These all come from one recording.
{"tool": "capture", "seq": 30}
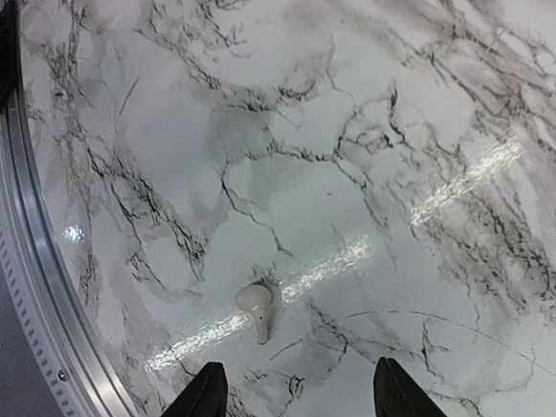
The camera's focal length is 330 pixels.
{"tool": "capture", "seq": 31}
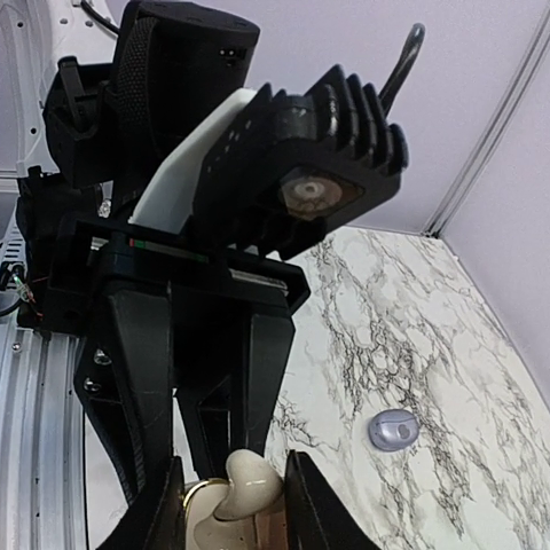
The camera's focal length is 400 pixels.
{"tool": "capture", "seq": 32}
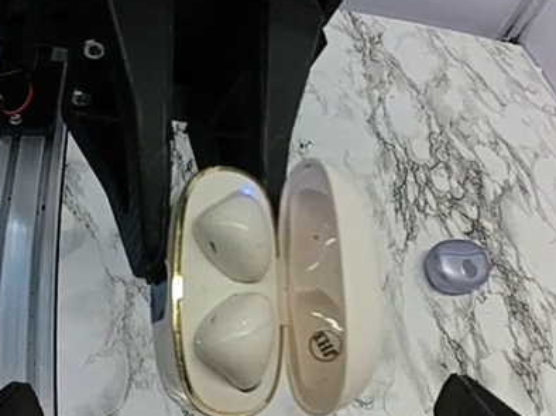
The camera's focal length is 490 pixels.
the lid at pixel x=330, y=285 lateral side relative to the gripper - right
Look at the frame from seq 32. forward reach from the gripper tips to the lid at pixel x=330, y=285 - 0.9 centimeters
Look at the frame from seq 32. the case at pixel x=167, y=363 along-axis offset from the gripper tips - 0.6 centimeters
